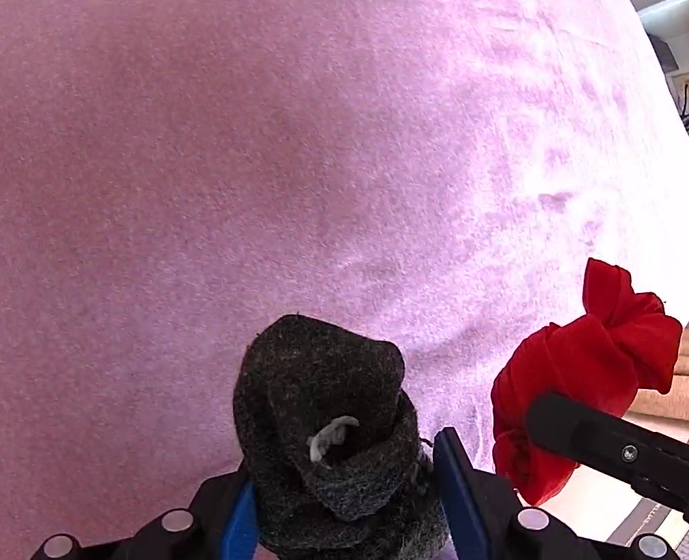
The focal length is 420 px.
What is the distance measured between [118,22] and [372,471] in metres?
0.220

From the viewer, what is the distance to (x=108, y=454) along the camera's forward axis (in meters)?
0.149

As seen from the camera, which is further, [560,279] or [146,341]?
[560,279]

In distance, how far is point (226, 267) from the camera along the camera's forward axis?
0.173 metres

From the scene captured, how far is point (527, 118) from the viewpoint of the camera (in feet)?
0.790

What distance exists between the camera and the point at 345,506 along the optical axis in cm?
8.0

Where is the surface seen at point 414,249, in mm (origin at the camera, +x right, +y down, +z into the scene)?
(34, -16, 205)

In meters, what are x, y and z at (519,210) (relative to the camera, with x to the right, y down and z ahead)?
(0.102, -0.043, 0.231)

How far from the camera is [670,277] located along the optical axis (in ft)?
0.996

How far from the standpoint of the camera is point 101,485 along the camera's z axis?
145 mm

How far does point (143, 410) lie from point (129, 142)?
0.115 meters

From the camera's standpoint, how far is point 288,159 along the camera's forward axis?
0.185m

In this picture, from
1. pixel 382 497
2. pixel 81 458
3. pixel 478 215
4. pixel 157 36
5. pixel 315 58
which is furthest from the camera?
pixel 478 215

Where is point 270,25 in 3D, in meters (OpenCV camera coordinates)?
(-0.038, -0.131, 0.184)

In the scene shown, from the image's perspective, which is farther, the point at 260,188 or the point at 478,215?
the point at 478,215

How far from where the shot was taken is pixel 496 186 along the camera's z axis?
22.6cm

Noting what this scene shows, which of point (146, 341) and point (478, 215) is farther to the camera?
point (478, 215)

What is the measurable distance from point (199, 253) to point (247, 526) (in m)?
0.119

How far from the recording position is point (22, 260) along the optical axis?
14.1 cm

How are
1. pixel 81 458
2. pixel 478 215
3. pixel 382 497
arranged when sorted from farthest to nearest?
pixel 478 215
pixel 81 458
pixel 382 497

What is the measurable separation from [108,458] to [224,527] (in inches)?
4.54

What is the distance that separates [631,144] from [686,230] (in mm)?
133

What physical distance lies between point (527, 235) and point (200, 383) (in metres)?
0.195
